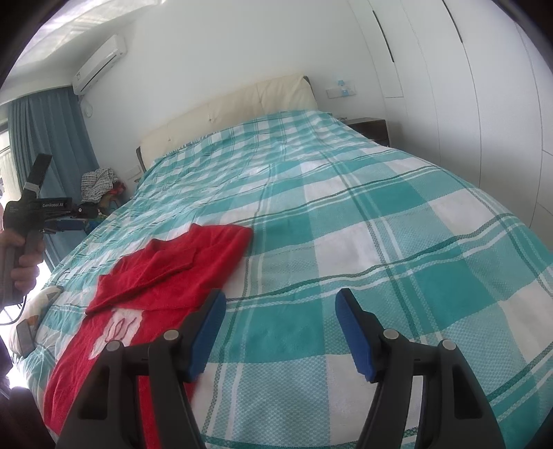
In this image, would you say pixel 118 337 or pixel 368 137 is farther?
pixel 368 137

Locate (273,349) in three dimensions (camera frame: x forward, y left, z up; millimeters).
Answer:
(169, 5, -98)

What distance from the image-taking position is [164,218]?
61.3cm

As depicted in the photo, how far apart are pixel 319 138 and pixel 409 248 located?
83.8 centimetres

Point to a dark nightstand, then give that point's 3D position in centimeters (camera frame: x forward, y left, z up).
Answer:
(370,128), at (127.2, -64.6, 77.9)

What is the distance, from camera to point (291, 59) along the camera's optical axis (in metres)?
1.293

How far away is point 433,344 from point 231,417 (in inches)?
6.68

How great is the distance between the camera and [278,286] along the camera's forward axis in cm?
24.3

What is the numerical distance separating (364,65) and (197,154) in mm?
1604

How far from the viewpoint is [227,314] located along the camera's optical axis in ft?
0.734

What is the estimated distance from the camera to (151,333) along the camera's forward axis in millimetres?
214

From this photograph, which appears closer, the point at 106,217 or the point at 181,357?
the point at 181,357

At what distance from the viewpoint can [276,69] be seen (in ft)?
4.420

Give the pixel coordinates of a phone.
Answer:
(24, 335)

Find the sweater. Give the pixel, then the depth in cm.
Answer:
(173,273), 30.6 cm

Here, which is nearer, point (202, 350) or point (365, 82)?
point (202, 350)

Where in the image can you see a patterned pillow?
[45,297]

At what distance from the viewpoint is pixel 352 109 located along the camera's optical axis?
1518 millimetres

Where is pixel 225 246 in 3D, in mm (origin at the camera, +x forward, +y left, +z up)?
(321, 83, -13)

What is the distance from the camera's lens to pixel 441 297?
0.147 meters

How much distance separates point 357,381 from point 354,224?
0.653ft
